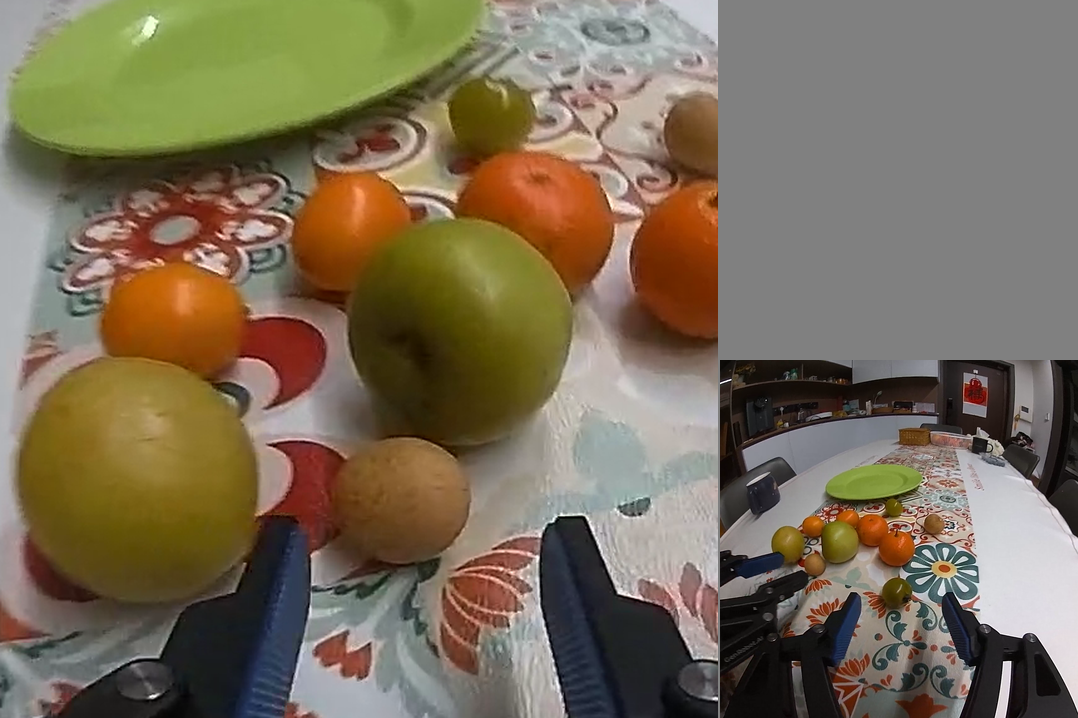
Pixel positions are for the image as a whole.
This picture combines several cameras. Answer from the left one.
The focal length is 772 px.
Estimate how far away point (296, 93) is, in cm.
29.7
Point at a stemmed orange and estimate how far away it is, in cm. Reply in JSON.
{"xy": [709, 258], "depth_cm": 17.6}
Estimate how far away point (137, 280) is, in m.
0.185
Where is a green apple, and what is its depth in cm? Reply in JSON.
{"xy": [461, 331], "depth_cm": 15.1}
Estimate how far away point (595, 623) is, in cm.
9.1
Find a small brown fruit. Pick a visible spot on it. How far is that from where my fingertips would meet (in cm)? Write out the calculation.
Where the fingertips would meet: pixel (421, 542), depth ≈ 13.1 cm
Small brown fruit: pixel (402, 500), depth ≈ 14.6 cm
Ahead = object depth − fingertip depth = 14.6 − 13.1 = 1.5 cm
Right of the fingertips ≈ -0.4 cm
Down from the fingertips ≈ -0.4 cm
Total distance = √(ahead² + right² + down²) = √(1.5² + (-0.4)² + (-0.4)²) = 1.6 cm
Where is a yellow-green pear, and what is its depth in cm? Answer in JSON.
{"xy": [139, 481], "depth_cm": 13.0}
